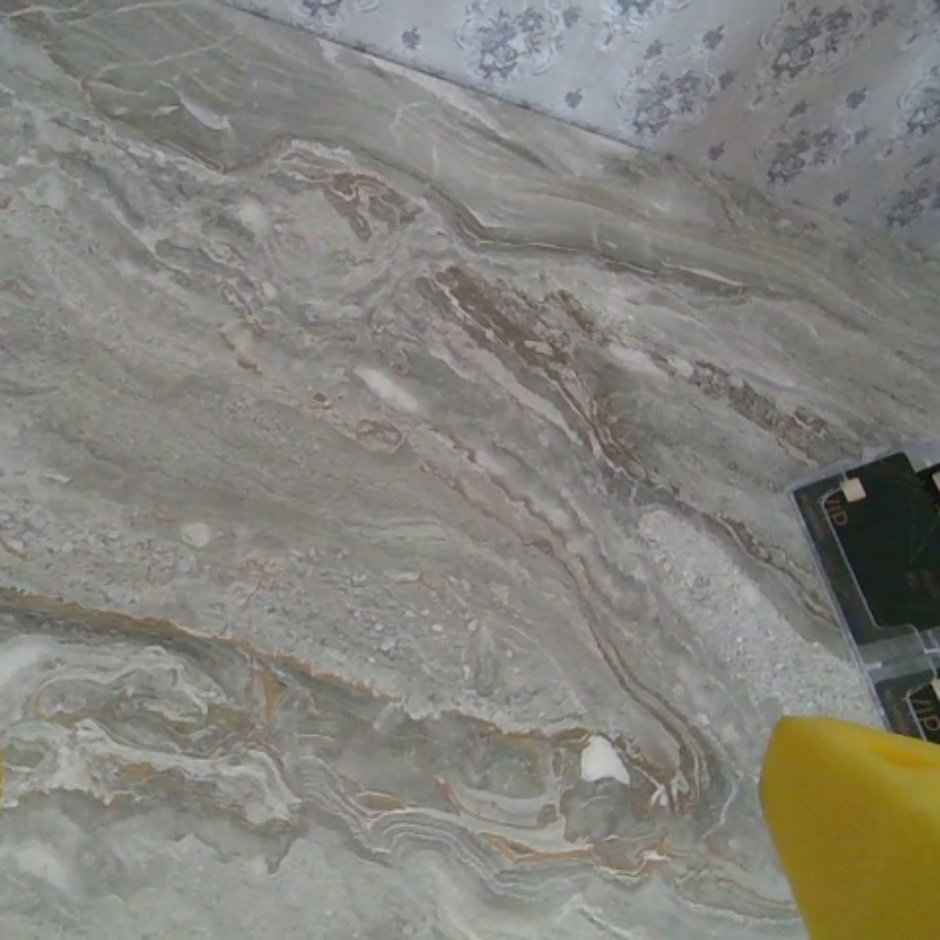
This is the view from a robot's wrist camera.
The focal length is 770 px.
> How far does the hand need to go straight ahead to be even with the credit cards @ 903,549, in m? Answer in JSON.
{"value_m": 0.250}
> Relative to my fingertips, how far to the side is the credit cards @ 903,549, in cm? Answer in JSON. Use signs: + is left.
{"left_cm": -25.5}
